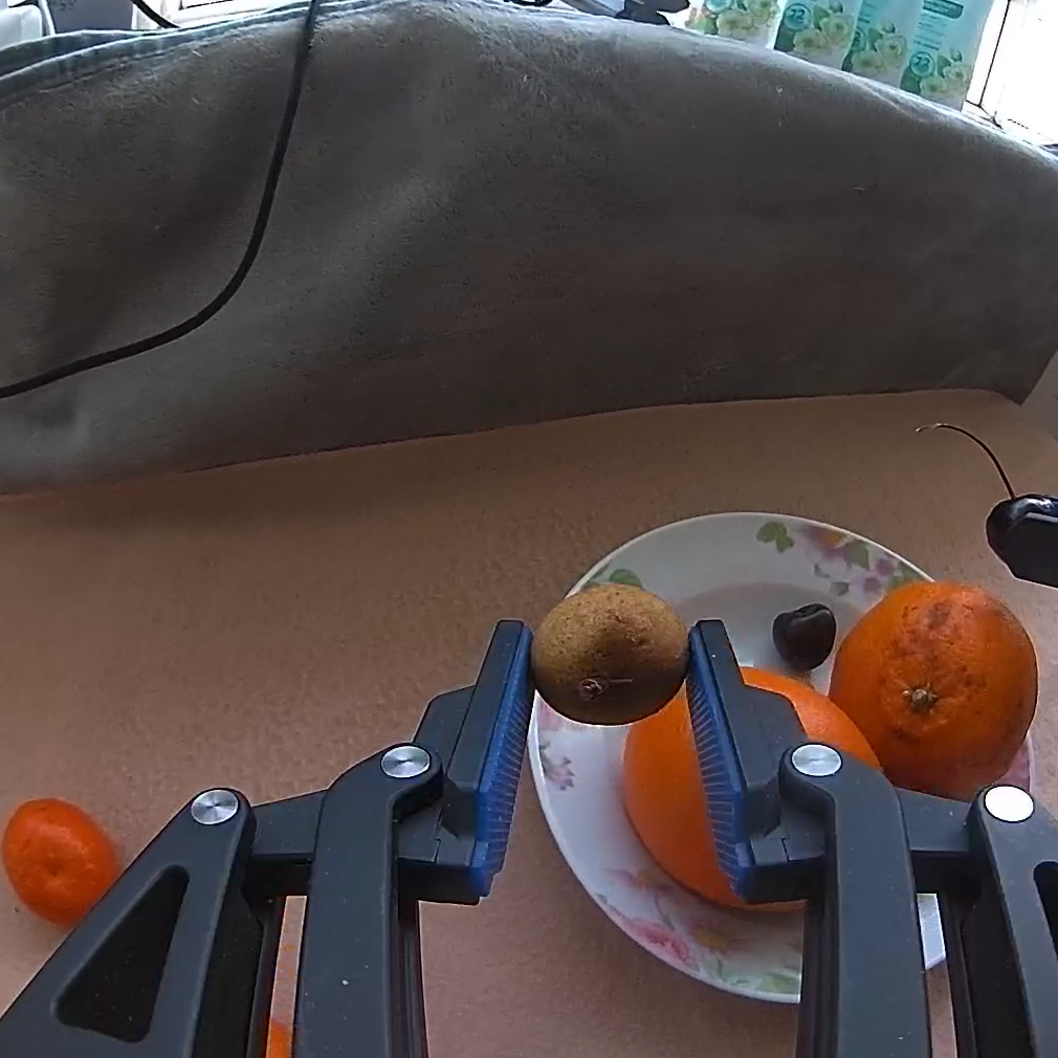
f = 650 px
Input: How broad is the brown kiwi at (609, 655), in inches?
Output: 1.1 in
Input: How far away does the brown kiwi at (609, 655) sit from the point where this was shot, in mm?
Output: 106 mm
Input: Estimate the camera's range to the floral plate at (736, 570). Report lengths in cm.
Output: 24.4 cm
